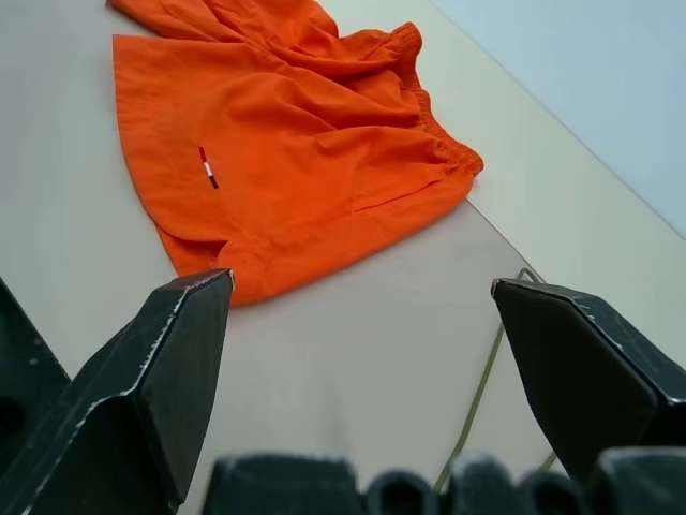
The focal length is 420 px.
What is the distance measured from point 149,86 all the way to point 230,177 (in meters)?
0.107

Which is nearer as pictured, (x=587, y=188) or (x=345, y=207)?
(x=345, y=207)

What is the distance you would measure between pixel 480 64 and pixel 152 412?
0.657 meters

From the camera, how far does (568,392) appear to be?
0.073 m

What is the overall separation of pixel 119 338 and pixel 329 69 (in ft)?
1.336

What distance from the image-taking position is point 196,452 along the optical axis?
0.076 metres

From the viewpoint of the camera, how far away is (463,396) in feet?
1.048

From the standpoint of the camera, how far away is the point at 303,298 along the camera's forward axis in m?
0.308

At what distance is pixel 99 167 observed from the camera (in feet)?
0.985

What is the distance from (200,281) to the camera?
0.084 m

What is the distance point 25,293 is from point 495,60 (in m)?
0.642

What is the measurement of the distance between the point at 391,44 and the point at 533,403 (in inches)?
17.62

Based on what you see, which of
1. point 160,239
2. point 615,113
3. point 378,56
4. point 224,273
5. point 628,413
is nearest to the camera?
point 628,413

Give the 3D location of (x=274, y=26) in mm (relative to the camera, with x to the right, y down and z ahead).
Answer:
(-64, -237, 430)

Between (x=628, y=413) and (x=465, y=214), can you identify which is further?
(x=465, y=214)

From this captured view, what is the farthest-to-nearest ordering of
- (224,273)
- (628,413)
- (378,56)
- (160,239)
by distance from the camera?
(378,56)
(160,239)
(224,273)
(628,413)

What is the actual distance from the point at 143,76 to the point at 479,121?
1.280 feet

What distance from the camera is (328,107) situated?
393 mm

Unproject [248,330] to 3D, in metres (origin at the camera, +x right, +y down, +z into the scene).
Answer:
(-0.058, 0.048, 0.273)

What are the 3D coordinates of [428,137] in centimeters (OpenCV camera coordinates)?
(8.9, -11.7, 41.4)

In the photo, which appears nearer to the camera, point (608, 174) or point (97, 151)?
point (97, 151)

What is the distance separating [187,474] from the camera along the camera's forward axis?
0.071 meters

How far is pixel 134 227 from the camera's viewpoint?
283mm
